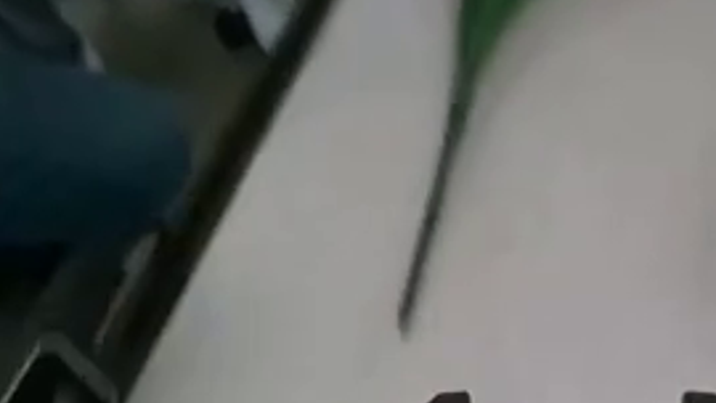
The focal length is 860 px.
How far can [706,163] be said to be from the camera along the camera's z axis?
1.029ft

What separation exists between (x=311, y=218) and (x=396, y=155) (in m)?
0.043

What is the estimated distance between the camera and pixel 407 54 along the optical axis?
373 millimetres

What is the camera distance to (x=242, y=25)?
1.700 metres

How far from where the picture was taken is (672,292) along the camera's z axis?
0.280 meters

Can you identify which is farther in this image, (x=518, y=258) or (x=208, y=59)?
(x=208, y=59)

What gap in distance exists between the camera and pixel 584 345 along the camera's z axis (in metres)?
0.272

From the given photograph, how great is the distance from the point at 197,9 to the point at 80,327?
1.587 meters

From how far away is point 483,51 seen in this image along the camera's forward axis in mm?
358

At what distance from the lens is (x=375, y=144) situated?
0.344 meters

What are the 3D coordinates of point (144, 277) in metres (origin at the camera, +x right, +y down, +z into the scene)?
(-0.073, 0.027, 0.310)

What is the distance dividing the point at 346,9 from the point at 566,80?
0.107 m

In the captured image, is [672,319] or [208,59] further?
[208,59]

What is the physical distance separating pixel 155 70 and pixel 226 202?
140.1cm

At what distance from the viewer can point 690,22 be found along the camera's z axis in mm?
363

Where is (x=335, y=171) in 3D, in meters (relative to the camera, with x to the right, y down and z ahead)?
(-0.007, -0.011, 0.338)

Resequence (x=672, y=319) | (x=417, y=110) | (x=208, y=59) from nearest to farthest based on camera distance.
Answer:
(x=672, y=319)
(x=417, y=110)
(x=208, y=59)

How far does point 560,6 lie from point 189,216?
0.184 metres

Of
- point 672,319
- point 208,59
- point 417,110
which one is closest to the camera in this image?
point 672,319

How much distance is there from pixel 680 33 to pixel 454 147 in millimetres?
116

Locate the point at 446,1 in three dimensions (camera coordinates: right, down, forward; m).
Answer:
(0.041, -0.089, 0.392)

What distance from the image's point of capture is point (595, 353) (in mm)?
270
